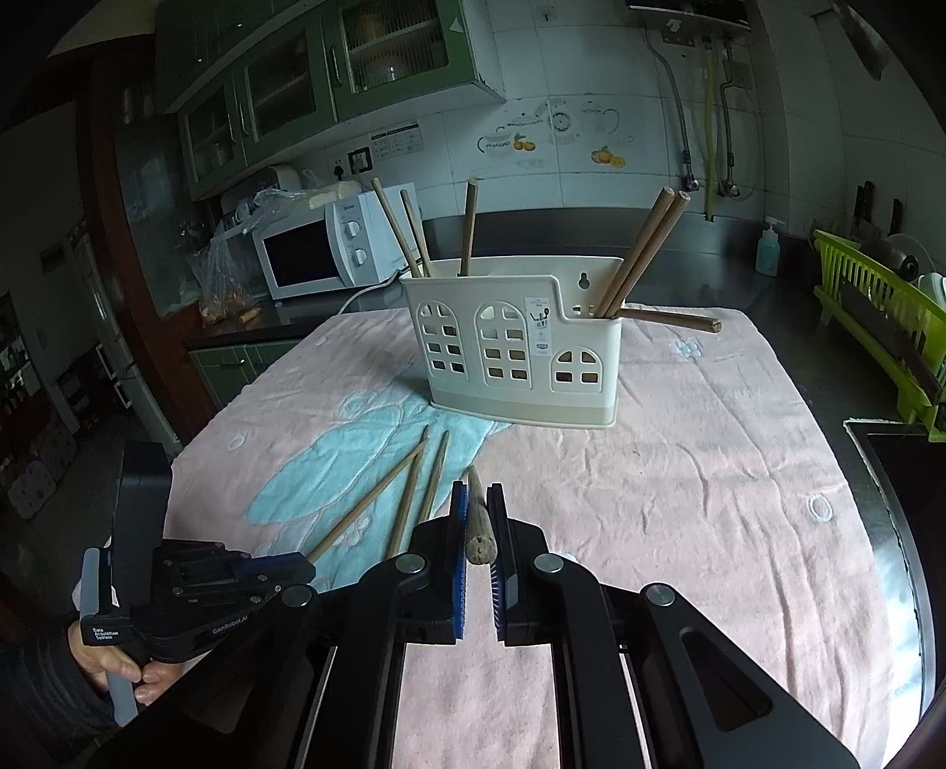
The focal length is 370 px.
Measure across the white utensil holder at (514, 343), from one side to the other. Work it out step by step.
Real span ≈ 15.7 cm
Edge pixels: (511, 256), (511, 421)
Span in pixels = 421 − 256 = 165 px
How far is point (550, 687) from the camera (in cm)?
15.4
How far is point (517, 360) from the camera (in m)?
0.308
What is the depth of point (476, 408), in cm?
36.0
